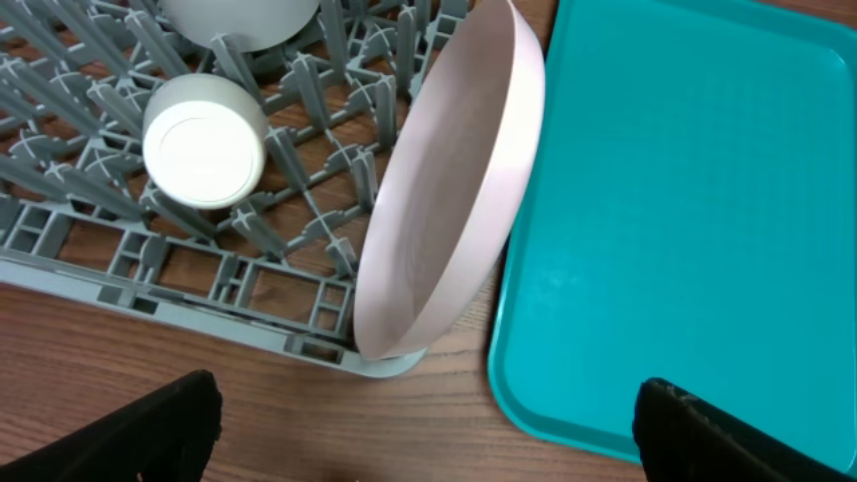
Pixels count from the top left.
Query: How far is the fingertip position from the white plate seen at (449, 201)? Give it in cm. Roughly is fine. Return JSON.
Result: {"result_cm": 16}
